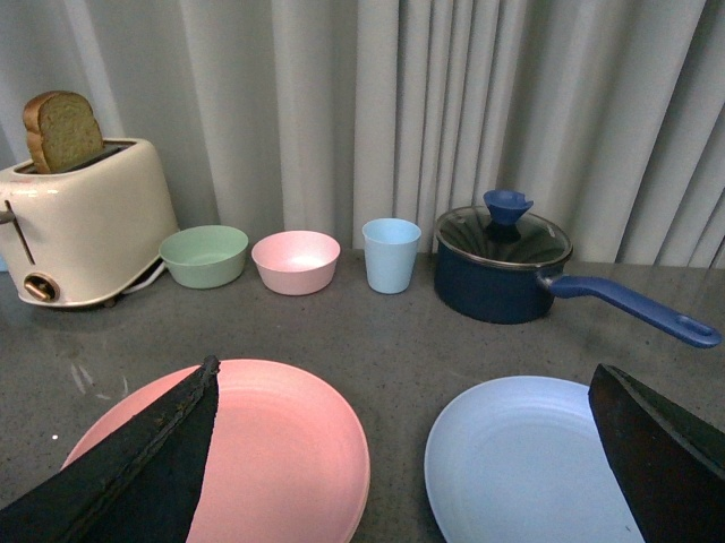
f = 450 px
> in gripper-cam coordinates, is the light blue plate @ (521,464) an up move or a down move? Tell me briefly.
It's down.
> Where does the light blue plate @ (521,464) sit laterally compared with the fingertips (centimetres)? Tell me briefly.
Around 12.3 cm to the right.
> How far does the hand need to go straight ahead to be even with the pink plate @ (284,454) (centimetres)? Tell me briefly.
Looks like 17.1 cm.
